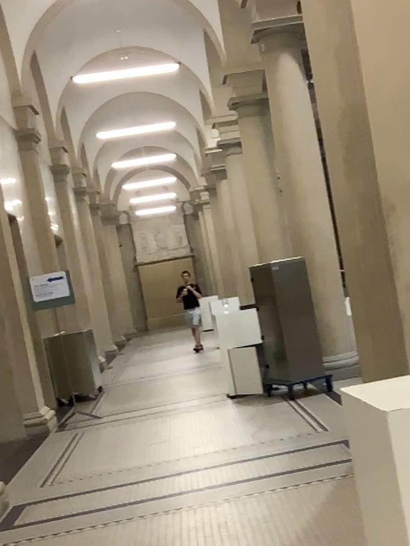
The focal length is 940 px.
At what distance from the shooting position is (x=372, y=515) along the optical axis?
2.64 meters

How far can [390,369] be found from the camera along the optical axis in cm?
313

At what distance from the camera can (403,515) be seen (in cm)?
236

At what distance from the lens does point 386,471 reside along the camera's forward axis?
8.03ft
